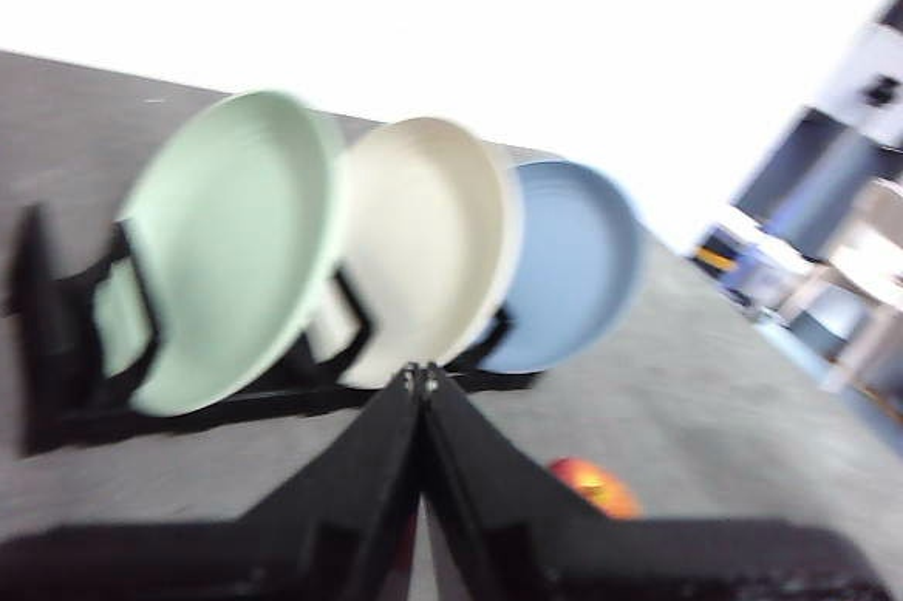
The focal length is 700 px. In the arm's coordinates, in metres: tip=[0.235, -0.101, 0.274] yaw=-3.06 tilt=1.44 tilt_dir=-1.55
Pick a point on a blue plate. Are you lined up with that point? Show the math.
Blue plate: at (574, 283)
Going straight down, the gripper lands: below the image
Gap right in the image ≈ 0.202 m
Gap up in the image ≈ 0.376 m
Image right, in the arm's axes = (cos(yaw), sin(yaw)) = (cos(-3.06), sin(-3.06)) = (-0.997, -0.082)
Image up, in the arm's axes = (-sin(yaw), cos(yaw)) = (0.082, -0.997)
Move = gap right × image right + gap up × image up = 0.202 × (-0.997, -0.082) + 0.376 × (0.082, -0.997) = (-0.171, -0.391) m
Goal = tip + move = (0.235, -0.101) + (-0.171, -0.391) = (0.064, -0.492) m
Distance to move = √((-0.171)² + (-0.391)²) = 0.427 m
Lined up (within 0.02 m)? 0.427 ≥ 0.02, so no
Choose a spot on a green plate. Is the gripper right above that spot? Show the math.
Green plate: at (231, 217)
Going straight down, the gripper lands: below the image
Gap right in the image ≈ -0.061 m
Gap up in the image ≈ 0.289 m
Image right, in the arm's axes = (cos(yaw), sin(yaw)) = (cos(-3.06), sin(-3.06)) = (-0.997, -0.082)
Image up, in the arm's axes = (-sin(yaw), cos(yaw)) = (0.082, -0.997)
Move = gap right × image right + gap up × image up = -0.061 × (-0.997, -0.082) + 0.289 × (0.082, -0.997) = (0.085, -0.283) m
Goal = tip + move = (0.235, -0.101) + (0.085, -0.283) = (0.320, -0.384) m
Distance to move = √(0.085² + (-0.283)²) = 0.295 m
Lined up (within 0.02 m)? 0.295 ≥ 0.02, so no
